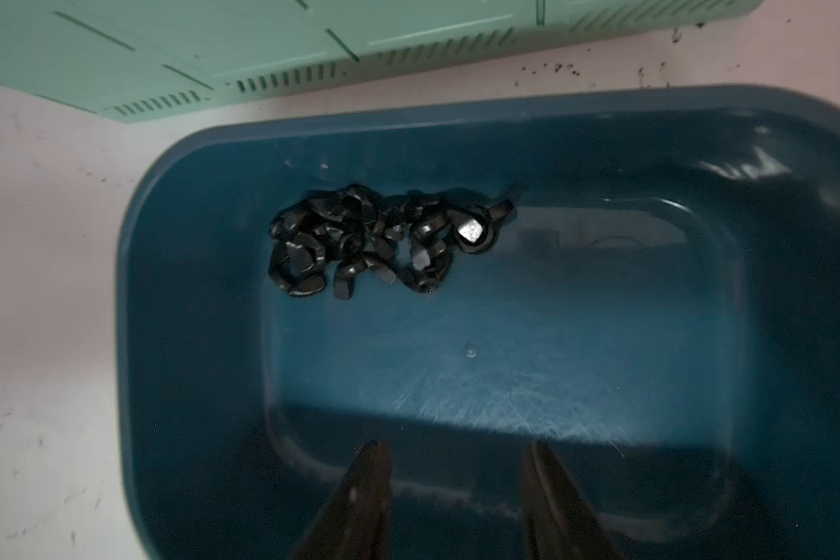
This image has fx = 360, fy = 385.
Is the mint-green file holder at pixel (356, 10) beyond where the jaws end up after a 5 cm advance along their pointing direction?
yes
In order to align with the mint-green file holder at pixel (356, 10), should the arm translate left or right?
Looks like left.
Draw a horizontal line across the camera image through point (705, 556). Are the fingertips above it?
Yes.
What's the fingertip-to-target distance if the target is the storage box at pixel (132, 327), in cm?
Distance is 13.2 cm.
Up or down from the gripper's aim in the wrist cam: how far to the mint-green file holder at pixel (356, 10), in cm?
Shift 10.6 cm up to line up.
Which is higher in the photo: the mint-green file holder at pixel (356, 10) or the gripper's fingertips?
The mint-green file holder at pixel (356, 10) is higher in the photo.
